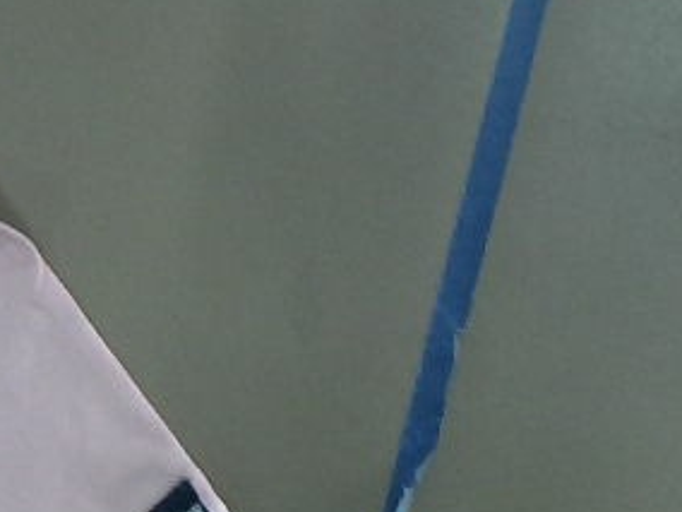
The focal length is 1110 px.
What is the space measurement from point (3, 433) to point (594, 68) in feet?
0.656

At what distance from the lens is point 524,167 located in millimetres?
313

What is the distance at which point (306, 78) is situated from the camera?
1.074 ft

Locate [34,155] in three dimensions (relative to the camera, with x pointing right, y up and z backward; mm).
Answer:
(-91, 30, -338)

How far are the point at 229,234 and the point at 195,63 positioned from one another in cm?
5.3

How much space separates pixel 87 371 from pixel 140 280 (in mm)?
30

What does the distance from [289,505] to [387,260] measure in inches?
2.92

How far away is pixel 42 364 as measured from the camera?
1.076 feet

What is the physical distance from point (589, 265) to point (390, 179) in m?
0.062

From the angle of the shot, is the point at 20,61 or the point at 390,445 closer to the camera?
the point at 390,445

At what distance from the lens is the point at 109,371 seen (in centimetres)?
32.4

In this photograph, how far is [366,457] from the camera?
0.309 metres

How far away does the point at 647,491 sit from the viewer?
0.296 meters

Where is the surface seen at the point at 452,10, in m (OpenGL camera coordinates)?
(0.033, 0.071, -0.323)

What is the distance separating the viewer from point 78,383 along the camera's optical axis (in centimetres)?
32.5

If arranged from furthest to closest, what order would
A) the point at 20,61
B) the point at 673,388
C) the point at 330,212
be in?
1. the point at 20,61
2. the point at 330,212
3. the point at 673,388

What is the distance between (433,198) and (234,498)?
0.334ft

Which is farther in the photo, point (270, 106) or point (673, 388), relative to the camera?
point (270, 106)

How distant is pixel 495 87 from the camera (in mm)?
318

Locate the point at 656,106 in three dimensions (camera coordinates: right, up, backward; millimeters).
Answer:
(89, 42, -310)

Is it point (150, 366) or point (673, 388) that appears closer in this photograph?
point (673, 388)

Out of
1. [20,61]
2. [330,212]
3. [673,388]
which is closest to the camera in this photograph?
[673,388]

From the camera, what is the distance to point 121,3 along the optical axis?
34.0 cm
